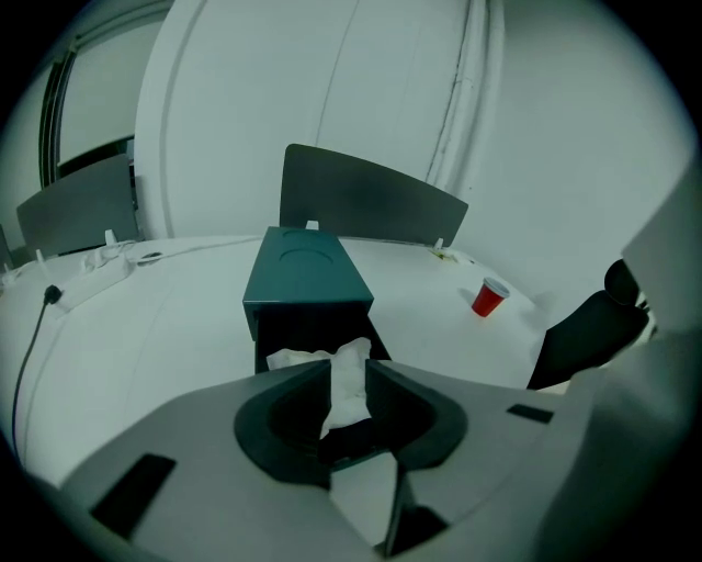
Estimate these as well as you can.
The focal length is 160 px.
camera to the dark box seen at <307, 279> distance pls
Report lengths in cm. Reply in plain English.
Its depth is about 21 cm.
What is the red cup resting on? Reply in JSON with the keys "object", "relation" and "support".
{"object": "red cup", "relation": "on", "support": "white table"}
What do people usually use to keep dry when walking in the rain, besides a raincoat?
An umbrella
The spot at <463, 248> is further than the spot at <212, 248> by how much (cm)? Reply in plain English.
I'd say 54 cm.
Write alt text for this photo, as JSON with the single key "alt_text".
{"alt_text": "Wide-angle view from a gripper over a white table with a box, a cup and grey divider panels"}
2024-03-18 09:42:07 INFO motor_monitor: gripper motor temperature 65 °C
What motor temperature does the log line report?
65 °C
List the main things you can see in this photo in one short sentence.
There is a gripper, a teal and black box, a cup, a white table, grey divider panels, a power strip and a black chair.
